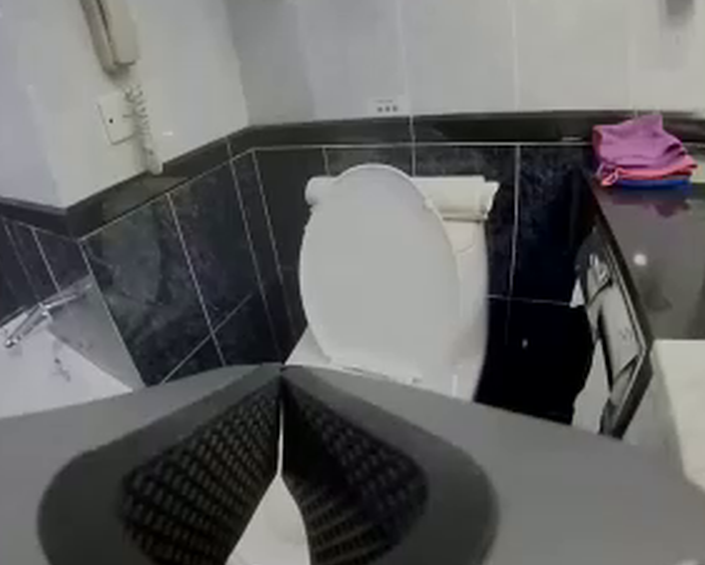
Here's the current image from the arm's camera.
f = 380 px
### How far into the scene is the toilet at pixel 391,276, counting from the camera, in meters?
Approximately 0.794 m.

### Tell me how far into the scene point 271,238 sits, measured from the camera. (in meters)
1.170 m, roughly.

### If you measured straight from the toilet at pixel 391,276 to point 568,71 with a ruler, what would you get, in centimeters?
They're about 54.9 cm apart.

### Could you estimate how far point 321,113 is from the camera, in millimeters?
That's 866 mm.

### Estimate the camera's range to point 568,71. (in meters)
0.632 m or so.

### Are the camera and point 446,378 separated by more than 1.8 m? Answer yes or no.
No.

